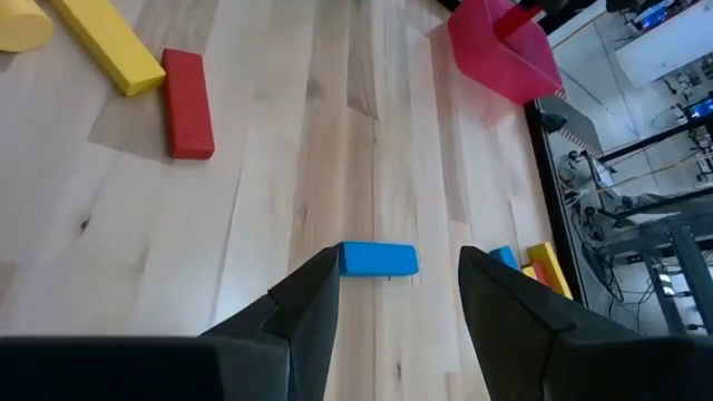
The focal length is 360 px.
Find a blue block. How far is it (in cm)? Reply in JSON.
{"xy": [370, 260], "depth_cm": 28.3}
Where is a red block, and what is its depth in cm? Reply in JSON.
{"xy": [192, 145], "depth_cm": 22.8}
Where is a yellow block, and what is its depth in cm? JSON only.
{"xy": [95, 20], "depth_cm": 21.7}
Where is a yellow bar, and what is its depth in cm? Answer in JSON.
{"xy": [540, 252], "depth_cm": 44.7}
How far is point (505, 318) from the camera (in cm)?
7.6
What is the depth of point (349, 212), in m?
0.31
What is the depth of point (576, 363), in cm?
5.5
